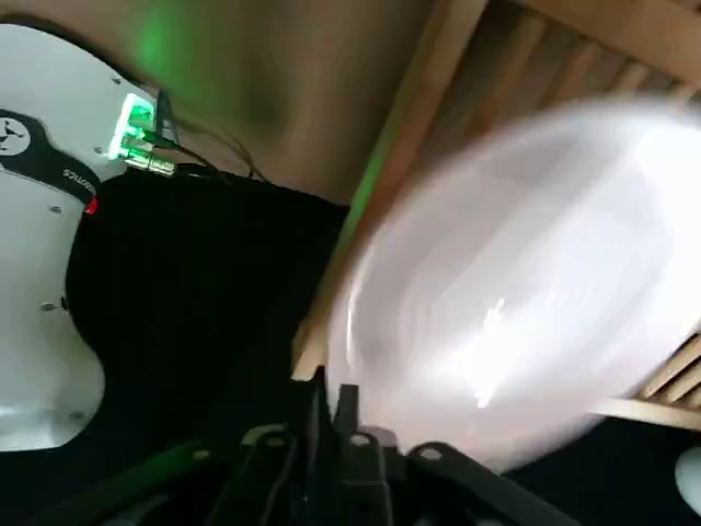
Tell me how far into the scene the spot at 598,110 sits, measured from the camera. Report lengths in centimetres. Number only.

12.5

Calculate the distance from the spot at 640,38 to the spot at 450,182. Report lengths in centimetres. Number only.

7.8

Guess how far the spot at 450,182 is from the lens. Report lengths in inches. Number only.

5.2

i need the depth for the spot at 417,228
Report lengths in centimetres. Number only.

13.6

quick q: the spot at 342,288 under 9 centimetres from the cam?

no

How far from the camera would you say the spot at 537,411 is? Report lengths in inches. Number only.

7.0

